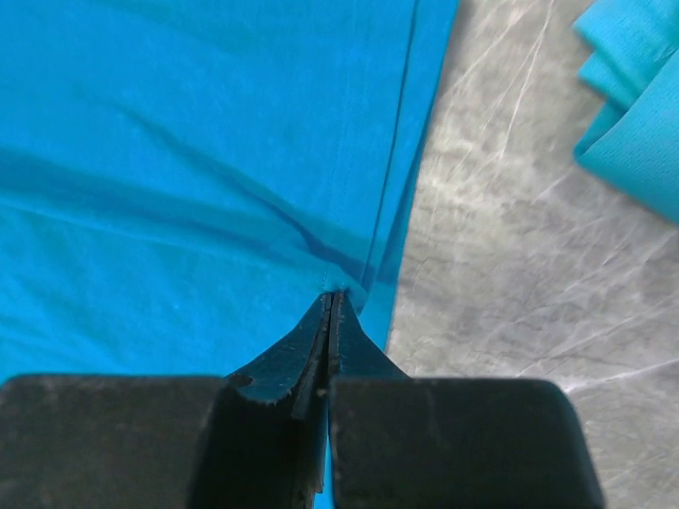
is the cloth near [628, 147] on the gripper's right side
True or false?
true

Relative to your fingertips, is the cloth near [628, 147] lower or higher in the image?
higher

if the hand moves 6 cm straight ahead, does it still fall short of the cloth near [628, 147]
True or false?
false

